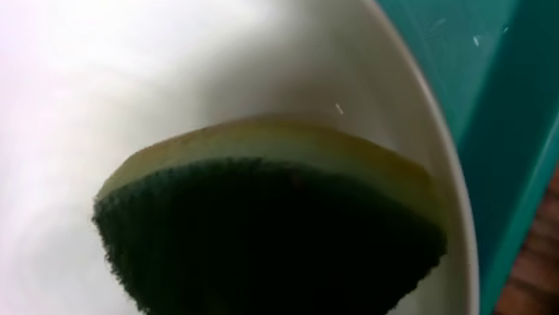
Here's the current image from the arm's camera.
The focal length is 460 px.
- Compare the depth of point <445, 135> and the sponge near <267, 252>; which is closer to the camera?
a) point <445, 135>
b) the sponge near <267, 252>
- b) the sponge near <267, 252>
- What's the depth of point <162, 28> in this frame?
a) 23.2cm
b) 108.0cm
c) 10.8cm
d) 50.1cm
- c) 10.8cm
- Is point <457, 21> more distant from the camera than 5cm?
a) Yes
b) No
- a) Yes
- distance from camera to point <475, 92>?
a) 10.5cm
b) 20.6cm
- a) 10.5cm
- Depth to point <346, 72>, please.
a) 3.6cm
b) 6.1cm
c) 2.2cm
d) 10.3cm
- d) 10.3cm
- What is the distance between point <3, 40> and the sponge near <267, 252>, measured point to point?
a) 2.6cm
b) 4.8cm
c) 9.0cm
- c) 9.0cm
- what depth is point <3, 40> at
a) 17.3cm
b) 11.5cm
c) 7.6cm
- b) 11.5cm
